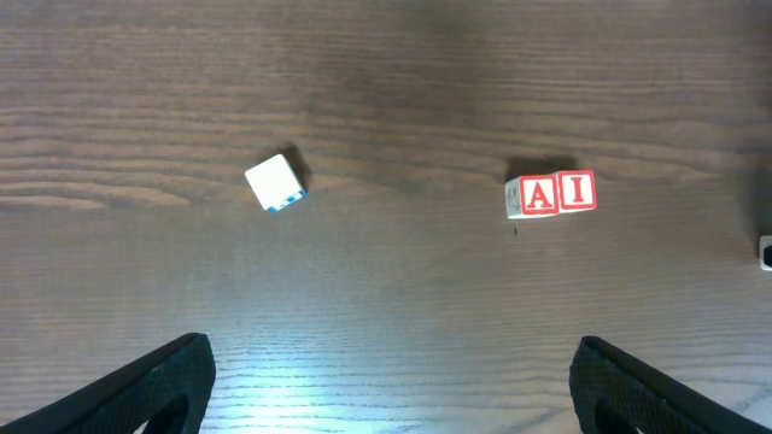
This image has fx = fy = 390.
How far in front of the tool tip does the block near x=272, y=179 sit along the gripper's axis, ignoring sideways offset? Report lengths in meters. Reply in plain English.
The along-axis distance from the fingertips to the block near x=272, y=179 works out to 0.189 meters.
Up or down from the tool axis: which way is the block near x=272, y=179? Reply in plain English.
In the tool frame, the vertical direction toward the block near x=272, y=179 is down.
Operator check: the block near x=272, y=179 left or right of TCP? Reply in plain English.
To line up with the block near x=272, y=179, the gripper must shift left.
